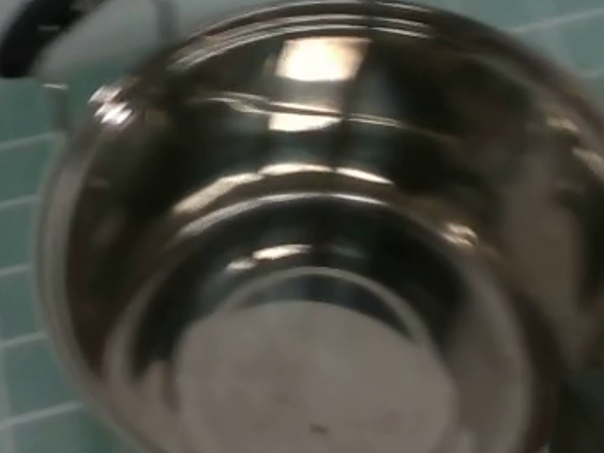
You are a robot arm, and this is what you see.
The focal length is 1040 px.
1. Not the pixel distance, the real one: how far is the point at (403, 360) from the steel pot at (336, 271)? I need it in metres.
0.054m
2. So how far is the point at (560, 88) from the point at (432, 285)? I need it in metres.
0.117m
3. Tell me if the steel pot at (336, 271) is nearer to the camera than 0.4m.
no
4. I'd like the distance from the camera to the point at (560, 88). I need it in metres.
0.436m
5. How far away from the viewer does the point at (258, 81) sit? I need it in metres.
0.471m
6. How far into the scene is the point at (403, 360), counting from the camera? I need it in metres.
0.489m
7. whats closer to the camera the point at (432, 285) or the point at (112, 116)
the point at (112, 116)
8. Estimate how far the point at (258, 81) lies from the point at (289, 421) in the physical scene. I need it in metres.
0.154m
